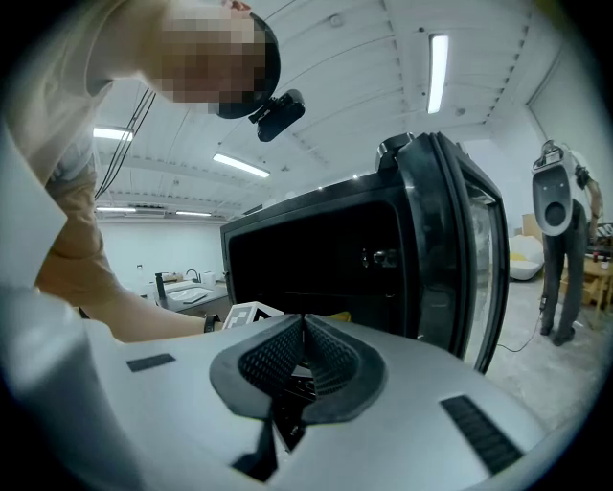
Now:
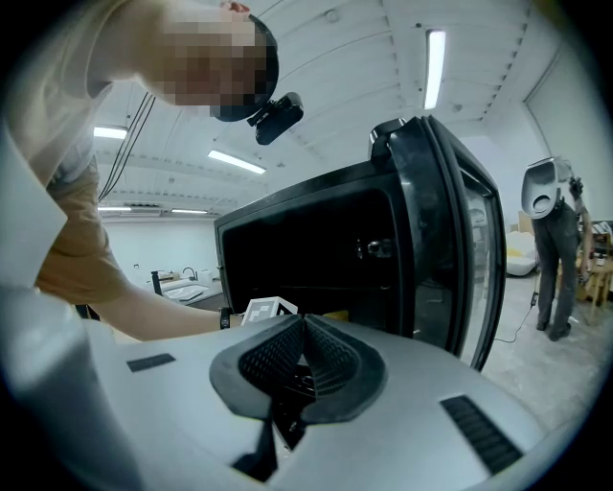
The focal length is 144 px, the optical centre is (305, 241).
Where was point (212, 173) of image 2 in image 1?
[216, 176]
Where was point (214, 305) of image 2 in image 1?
[218, 308]
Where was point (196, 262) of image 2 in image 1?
[200, 264]
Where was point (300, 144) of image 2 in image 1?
[304, 148]
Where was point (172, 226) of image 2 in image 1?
[176, 228]
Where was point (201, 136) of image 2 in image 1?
[206, 140]
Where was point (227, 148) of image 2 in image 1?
[232, 151]
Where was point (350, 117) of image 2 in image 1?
[353, 122]
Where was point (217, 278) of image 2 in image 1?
[221, 281]
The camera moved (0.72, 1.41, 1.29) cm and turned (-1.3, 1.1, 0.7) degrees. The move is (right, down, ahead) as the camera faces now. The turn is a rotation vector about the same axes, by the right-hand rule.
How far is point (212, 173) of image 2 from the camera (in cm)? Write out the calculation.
Match in image 1: (216, 176)
Lens distortion: too large to triangulate
Depth ≈ 278.3 cm
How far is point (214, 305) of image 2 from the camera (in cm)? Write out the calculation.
Match in image 1: (218, 308)
Lens distortion: too large to triangulate
Depth ≈ 72.1 cm
